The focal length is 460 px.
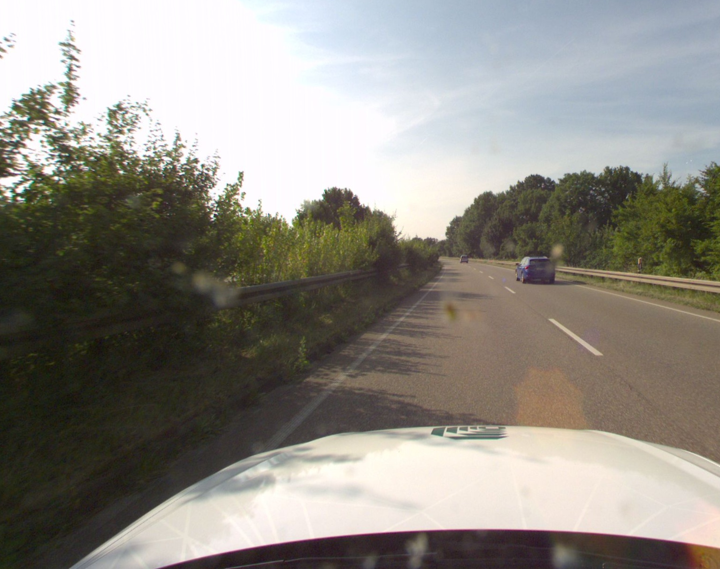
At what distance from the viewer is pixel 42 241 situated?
4546 millimetres

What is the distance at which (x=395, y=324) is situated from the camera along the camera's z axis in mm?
10499

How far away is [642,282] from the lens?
53.1 ft

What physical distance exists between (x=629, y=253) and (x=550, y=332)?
17944 millimetres

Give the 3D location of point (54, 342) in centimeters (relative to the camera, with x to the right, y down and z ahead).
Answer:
(-254, 47, 469)

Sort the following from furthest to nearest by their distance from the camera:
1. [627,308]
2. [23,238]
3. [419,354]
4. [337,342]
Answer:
[627,308]
[337,342]
[419,354]
[23,238]

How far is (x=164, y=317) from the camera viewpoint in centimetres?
588

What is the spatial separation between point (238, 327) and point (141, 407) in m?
2.94

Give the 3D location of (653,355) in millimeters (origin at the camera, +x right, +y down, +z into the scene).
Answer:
(4340, 1065, 6059)

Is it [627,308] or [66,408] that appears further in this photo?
[627,308]

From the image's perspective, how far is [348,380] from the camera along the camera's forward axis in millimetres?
5963

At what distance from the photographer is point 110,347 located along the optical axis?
555 cm

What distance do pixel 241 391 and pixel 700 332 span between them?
7907 mm

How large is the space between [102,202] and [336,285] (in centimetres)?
922

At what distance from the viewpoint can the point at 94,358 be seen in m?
5.24

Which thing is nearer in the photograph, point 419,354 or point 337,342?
point 419,354

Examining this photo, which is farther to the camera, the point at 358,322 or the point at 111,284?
the point at 358,322

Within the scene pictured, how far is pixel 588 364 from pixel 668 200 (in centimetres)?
1715

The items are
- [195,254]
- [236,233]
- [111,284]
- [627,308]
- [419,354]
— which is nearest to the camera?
[111,284]

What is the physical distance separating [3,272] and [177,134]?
2.72 m

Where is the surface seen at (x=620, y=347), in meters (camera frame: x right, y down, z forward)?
(4.21, 1.03, 6.72)

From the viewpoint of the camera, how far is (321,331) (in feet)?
28.4

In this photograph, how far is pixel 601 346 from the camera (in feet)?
22.1
